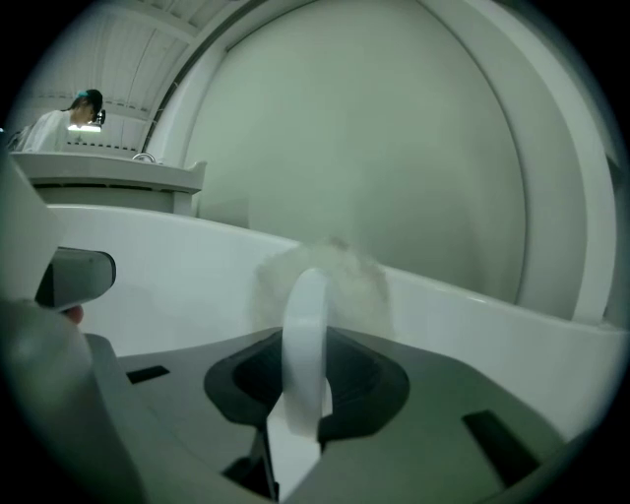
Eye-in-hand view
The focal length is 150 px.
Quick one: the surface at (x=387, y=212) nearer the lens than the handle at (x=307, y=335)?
Nope

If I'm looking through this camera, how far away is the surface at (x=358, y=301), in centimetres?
~11.8 centimetres

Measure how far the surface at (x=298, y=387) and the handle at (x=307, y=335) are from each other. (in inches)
~1.6 inches

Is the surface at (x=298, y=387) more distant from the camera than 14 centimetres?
Nope

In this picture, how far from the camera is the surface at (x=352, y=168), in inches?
~12.5 inches

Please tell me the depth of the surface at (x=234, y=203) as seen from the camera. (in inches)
~18.1 inches

